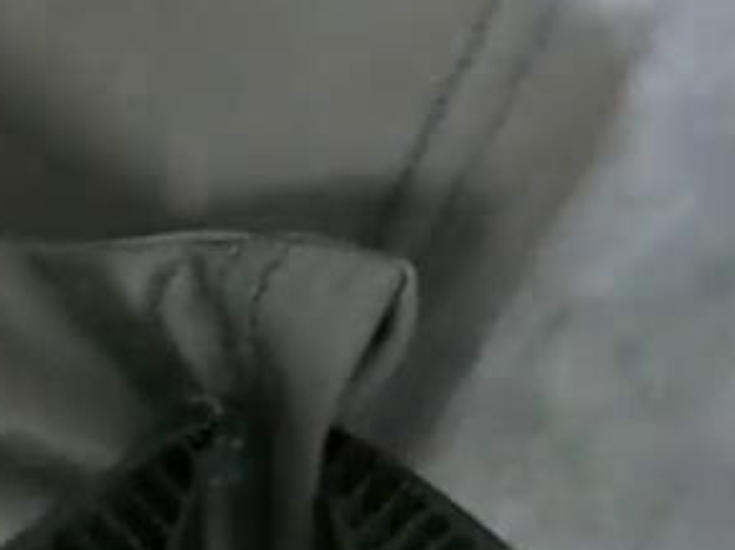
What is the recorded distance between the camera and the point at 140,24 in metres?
0.140

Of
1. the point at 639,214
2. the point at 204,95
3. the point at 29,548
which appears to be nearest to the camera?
the point at 29,548

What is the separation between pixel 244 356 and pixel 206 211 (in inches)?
0.75

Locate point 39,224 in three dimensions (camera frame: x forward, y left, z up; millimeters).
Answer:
(143, 41, 6)

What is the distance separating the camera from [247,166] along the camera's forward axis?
145 mm

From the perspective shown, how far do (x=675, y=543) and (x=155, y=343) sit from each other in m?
0.085

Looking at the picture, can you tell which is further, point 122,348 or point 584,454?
point 584,454

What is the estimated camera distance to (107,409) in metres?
0.146

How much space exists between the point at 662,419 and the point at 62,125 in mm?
95

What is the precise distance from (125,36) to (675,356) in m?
0.090

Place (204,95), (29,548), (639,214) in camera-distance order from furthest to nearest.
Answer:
(639,214)
(204,95)
(29,548)

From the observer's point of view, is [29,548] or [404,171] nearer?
[29,548]

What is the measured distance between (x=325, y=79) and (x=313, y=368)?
0.037 meters

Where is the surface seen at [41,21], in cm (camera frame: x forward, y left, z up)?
(13.8, 3.9, 3.1)

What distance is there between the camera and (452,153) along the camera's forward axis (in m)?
0.149

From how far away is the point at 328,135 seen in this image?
146mm

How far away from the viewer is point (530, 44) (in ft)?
0.498

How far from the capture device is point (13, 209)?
14.3 centimetres

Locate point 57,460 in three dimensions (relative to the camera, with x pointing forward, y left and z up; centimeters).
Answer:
(14.5, 4.0, -2.4)

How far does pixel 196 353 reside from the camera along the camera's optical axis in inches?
5.65

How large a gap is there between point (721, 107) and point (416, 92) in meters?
0.047

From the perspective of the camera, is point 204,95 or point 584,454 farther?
point 584,454

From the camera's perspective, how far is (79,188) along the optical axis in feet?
0.469
